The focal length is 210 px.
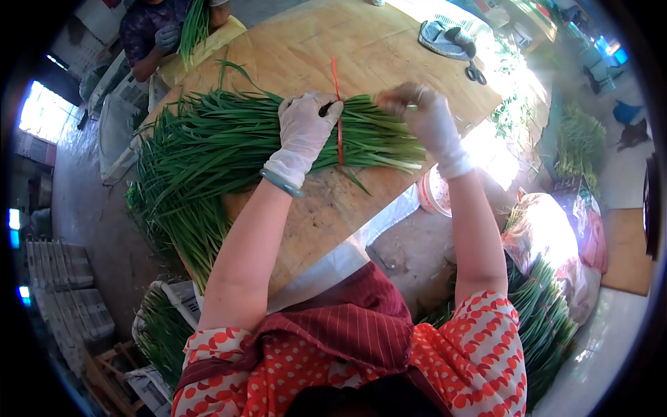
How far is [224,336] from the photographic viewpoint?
16.2 centimetres

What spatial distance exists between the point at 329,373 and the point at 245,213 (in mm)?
208

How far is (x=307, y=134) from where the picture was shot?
25.3 cm

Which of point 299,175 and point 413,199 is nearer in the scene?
point 299,175

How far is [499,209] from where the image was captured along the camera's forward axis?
83.1 cm

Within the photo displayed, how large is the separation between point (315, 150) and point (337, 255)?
0.19 metres

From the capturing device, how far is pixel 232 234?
0.24 meters

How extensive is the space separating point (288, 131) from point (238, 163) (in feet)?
0.39

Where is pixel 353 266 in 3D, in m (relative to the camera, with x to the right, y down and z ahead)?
(0.031, 0.105, 0.370)

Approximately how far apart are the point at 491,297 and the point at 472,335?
5.8 cm

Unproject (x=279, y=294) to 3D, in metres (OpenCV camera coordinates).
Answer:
(-0.102, 0.157, 0.357)

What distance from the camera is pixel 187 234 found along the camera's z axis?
31.1 centimetres

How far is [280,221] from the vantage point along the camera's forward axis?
10.43 inches

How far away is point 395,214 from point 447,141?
607 mm

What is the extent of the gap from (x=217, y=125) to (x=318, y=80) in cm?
22.0

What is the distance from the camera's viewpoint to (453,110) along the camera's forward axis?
0.38 m

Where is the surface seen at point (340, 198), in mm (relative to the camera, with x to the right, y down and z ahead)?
(8, -15, 359)

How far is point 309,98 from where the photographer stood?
0.837 feet

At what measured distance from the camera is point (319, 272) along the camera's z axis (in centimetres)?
36.4
